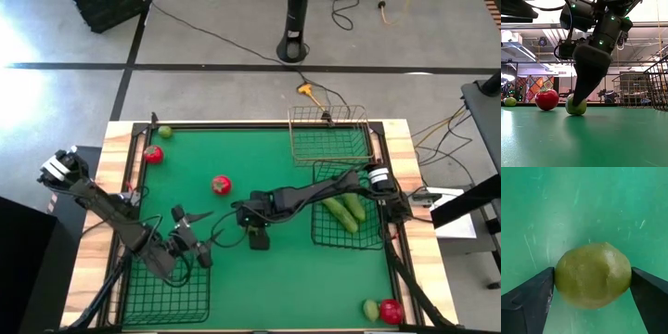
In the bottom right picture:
the small round light-green fruit @ column 593, row 274 width estimate (mm) = 50
